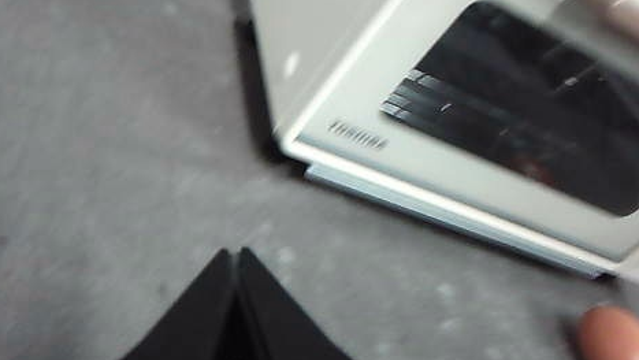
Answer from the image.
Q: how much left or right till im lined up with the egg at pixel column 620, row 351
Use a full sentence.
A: Relative to the jaws, the side-to-side position of the egg at pixel column 620, row 351 is 24.6cm to the right.
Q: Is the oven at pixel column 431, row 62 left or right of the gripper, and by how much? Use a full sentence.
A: Relative to the jaws, the side-to-side position of the oven at pixel column 431, row 62 is 10.6cm to the right.
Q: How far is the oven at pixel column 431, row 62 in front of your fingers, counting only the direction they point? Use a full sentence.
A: The along-axis distance from the fingertips to the oven at pixel column 431, row 62 works out to 22.5cm.
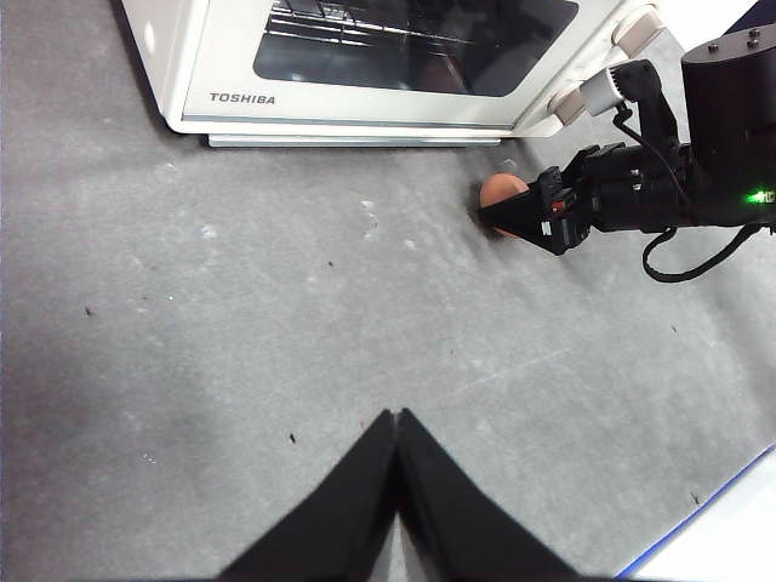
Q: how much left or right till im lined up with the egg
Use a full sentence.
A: Relative to the jaws, the side-to-side position of the egg is 8.4cm to the right.
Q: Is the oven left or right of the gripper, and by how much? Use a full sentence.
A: Relative to the jaws, the side-to-side position of the oven is 2.2cm to the left.
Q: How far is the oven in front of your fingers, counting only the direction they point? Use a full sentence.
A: The along-axis distance from the fingertips to the oven works out to 27.6cm.
